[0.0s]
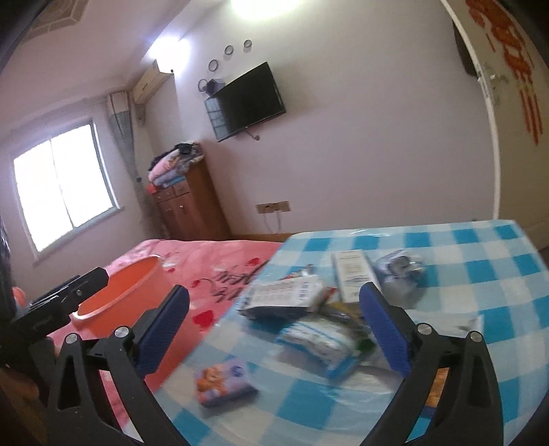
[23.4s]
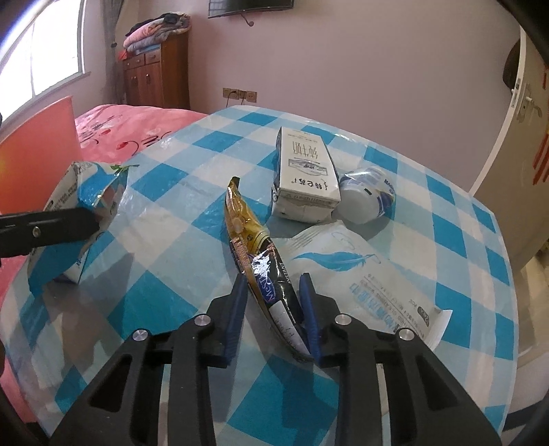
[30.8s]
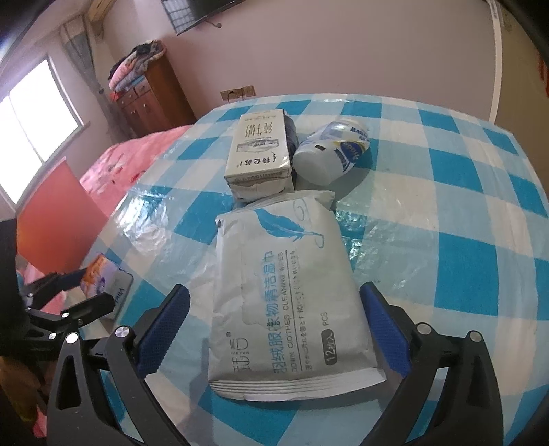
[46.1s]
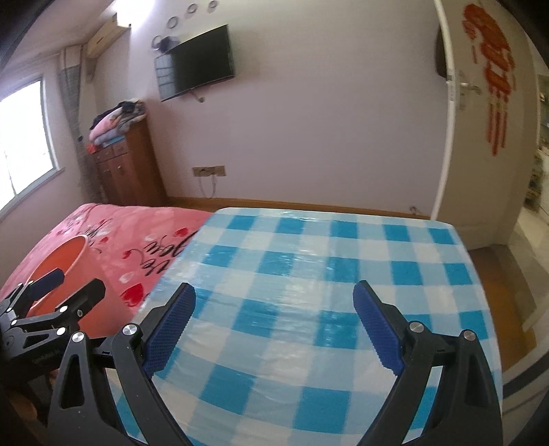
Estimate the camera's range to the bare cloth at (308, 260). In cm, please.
Maybe 36.1 centimeters.
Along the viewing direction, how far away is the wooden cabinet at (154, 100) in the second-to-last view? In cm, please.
It's about 143.1 centimeters away.
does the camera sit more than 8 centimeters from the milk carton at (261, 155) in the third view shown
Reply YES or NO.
YES.
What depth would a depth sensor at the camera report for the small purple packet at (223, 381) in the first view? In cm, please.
Close to 19.5 centimeters.
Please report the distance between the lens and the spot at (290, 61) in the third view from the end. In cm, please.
About 107.0 centimeters from the camera.
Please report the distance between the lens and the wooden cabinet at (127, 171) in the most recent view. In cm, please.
Looks like 162.7 centimeters.
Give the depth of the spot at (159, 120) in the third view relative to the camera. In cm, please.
165.9 centimeters.
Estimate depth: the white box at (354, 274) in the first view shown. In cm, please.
Roughly 29.6 centimeters.
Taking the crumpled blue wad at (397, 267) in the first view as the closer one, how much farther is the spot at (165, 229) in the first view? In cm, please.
The spot at (165, 229) in the first view is farther by 234.0 centimeters.
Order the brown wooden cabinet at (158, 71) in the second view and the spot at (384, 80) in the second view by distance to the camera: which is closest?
The spot at (384, 80) in the second view is closer.
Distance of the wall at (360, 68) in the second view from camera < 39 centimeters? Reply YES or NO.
NO.
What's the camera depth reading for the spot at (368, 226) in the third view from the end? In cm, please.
Close to 19.3 centimeters.
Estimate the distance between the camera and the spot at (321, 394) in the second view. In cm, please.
About 9.8 centimeters.
